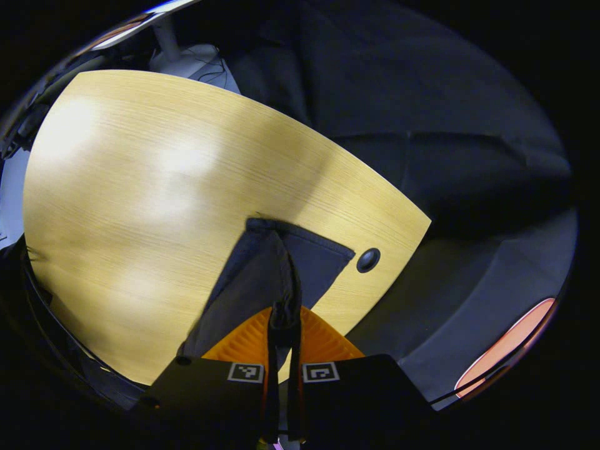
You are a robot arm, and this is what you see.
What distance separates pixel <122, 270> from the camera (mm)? Its depth is about 185 millimetres.
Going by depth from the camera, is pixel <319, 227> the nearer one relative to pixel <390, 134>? yep
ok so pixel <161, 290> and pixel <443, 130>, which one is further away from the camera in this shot I think pixel <443, 130>.
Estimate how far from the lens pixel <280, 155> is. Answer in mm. The camera is 214 millimetres from pixel <280, 155>.
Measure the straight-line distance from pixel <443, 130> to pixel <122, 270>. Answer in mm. Estimated: 703 millimetres.
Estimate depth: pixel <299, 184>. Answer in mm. It's about 236 millimetres away.
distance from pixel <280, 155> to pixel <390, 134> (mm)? They're about 428 millimetres apart.
